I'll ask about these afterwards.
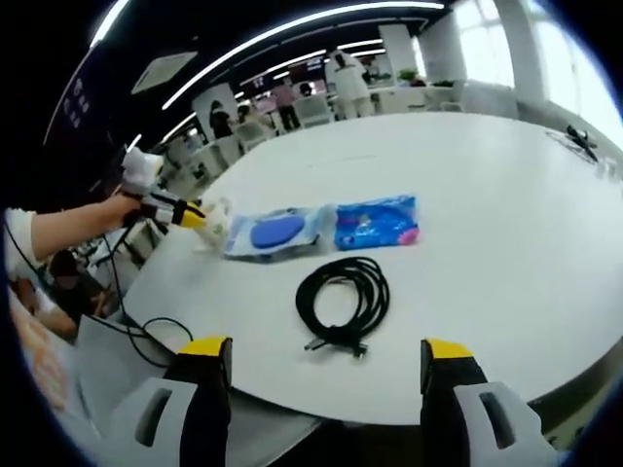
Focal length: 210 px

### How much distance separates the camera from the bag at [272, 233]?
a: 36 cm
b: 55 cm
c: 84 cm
a

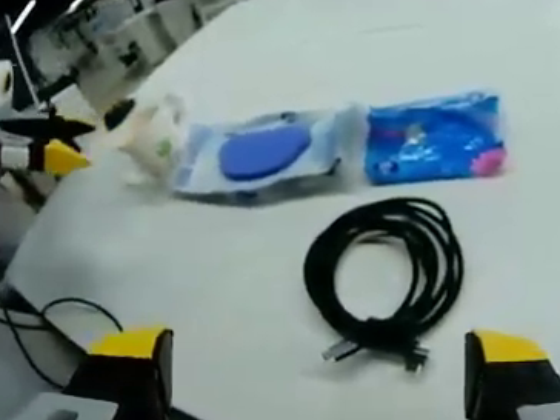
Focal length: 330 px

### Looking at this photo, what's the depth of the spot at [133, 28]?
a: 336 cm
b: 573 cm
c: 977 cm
a

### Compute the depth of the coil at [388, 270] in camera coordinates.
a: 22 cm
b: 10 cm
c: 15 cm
a

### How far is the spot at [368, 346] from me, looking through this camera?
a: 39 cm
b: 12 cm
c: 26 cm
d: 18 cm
d

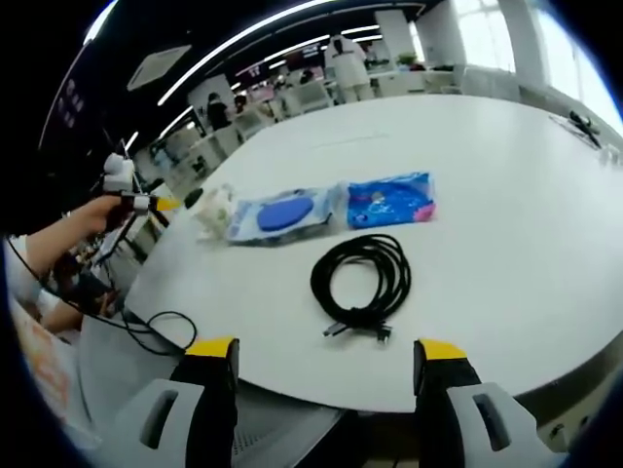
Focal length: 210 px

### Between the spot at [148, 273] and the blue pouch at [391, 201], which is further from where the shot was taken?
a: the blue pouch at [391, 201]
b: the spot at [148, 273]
b

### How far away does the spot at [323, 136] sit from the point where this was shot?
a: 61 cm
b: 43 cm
a

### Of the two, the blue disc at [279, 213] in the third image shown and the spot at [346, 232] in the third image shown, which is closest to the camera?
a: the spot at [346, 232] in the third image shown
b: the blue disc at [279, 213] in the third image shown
a

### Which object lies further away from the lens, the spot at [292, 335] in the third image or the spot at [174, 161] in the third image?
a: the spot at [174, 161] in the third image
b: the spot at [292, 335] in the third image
a

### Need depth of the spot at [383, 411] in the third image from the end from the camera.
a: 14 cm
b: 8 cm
a

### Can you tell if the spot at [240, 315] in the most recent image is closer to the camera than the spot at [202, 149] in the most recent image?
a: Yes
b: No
a

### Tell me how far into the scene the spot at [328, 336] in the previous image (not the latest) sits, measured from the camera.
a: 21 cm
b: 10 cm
a

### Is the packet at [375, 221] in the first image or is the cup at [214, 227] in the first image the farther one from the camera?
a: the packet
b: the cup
b

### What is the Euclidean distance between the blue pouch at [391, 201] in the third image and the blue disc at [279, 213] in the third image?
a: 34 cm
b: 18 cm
b

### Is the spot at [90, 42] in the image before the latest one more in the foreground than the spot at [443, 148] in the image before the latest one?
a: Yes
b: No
b

